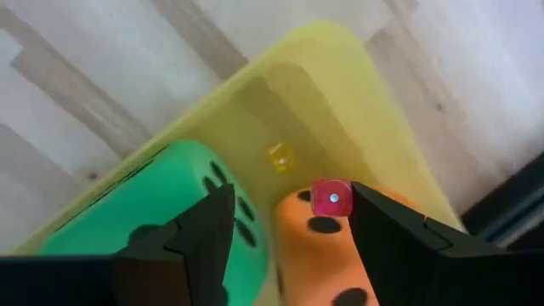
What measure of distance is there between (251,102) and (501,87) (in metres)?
0.171

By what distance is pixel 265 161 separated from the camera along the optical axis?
0.186 meters

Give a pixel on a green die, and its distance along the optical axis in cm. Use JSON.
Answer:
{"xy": [145, 204], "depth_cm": 10.9}

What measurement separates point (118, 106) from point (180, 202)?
95 mm

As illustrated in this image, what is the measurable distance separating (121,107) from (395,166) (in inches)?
7.31

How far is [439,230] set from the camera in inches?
2.76

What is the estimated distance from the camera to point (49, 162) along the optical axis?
17.3 centimetres

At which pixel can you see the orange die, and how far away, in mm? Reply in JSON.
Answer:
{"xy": [319, 254], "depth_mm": 127}

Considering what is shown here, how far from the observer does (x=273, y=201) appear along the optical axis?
193mm

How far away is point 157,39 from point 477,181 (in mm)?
242

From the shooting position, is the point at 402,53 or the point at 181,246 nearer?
the point at 181,246

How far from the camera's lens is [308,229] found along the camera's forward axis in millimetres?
139

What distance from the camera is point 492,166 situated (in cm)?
20.4

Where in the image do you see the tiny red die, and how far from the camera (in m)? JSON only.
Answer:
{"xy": [331, 197], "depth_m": 0.101}

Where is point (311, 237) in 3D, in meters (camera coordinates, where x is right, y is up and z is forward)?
(0.020, -0.042, 0.135)

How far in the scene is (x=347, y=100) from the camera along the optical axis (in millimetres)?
180

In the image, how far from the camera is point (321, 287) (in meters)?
0.118

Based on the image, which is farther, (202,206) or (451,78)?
(451,78)

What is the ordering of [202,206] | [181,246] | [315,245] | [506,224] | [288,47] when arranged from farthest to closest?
[506,224] → [288,47] → [315,245] → [202,206] → [181,246]

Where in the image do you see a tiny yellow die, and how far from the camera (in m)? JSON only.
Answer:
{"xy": [279, 157], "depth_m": 0.186}

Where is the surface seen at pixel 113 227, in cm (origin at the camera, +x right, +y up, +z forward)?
(-6.2, -3.0, 10.8)
